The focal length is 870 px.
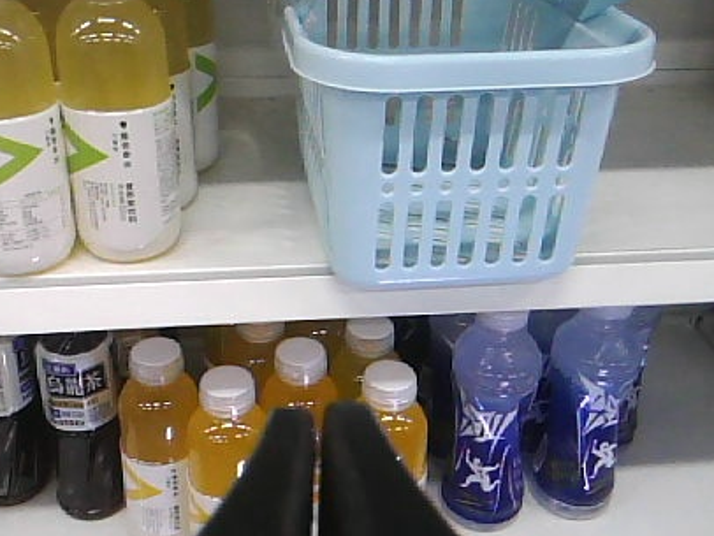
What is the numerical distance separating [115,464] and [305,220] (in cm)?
28.5

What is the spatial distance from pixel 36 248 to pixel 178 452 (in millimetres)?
218

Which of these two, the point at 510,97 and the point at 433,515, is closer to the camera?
the point at 433,515

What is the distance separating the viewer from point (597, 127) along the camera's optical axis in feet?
1.573

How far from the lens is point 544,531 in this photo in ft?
2.500

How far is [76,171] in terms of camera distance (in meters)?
0.509

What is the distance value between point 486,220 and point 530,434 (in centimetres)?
34.7

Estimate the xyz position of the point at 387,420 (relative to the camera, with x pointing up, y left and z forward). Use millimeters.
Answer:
(-112, -22, 639)

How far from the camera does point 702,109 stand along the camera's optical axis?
82.9 centimetres

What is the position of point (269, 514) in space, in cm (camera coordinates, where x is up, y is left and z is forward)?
(-2.4, 0.9, 8.6)

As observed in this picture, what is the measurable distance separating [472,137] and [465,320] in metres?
0.277

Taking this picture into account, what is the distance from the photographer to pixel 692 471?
83.6cm

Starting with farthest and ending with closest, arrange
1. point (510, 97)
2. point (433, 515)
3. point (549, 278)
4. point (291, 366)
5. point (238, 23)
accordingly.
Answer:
point (238, 23), point (291, 366), point (549, 278), point (510, 97), point (433, 515)

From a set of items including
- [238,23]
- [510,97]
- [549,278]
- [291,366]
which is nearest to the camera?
[510,97]

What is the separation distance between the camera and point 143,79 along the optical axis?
0.490 m

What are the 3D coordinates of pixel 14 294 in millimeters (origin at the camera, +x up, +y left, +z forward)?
(-16, 206, 515)

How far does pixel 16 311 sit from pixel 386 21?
0.348 meters

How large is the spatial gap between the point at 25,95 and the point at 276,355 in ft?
0.907

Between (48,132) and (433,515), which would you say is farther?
(48,132)

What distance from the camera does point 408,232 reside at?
19.78 inches

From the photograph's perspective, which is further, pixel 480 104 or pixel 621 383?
pixel 621 383

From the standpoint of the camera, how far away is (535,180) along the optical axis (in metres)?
0.495

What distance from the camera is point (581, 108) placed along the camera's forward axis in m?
0.471
